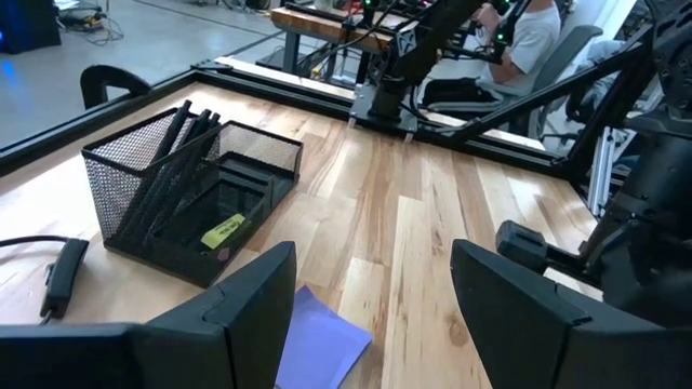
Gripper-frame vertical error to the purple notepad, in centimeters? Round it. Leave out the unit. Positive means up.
-15
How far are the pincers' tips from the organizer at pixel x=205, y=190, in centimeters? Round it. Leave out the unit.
28
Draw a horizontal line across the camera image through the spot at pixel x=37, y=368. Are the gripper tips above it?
yes
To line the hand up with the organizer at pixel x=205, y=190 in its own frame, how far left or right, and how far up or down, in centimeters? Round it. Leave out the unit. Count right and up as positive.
(-15, -6)
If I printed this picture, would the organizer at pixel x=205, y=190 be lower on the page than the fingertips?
no
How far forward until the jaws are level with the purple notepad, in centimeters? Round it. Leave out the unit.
13
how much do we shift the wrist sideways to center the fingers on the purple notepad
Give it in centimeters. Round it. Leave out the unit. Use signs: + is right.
-3
